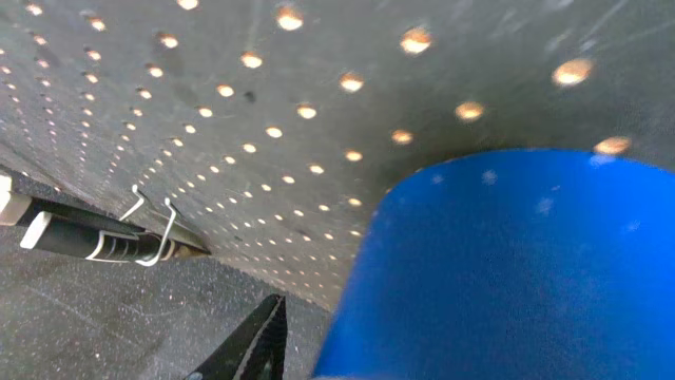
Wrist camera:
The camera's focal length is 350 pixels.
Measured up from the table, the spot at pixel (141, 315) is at 0.0 centimeters.
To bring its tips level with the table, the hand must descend 19.7 centimeters.
